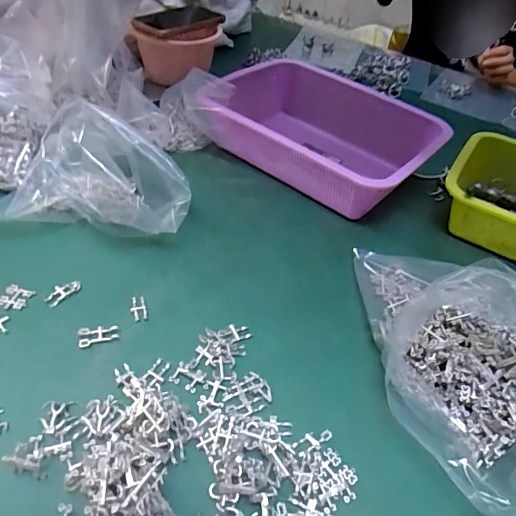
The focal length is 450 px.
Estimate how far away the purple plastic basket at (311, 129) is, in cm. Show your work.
Edge pixels: (220, 79), (411, 175)
True size ≈ 28.9 cm
Apparent size = √((411 − 220)² + (175 − 79)²) = 214 px
Distance = focal length × true size / apparent size = 450 × 28.9 / 214 = 60.8 cm
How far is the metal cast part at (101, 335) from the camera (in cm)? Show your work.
Edge pixels: (78, 339), (119, 334)
True size ≈ 3.7 cm
Apparent size = √((119 − 78)² + (339 − 334)²) = 41 px
Distance = focal length × true size / apparent size = 450 × 3.7 / 41 = 40.6 cm
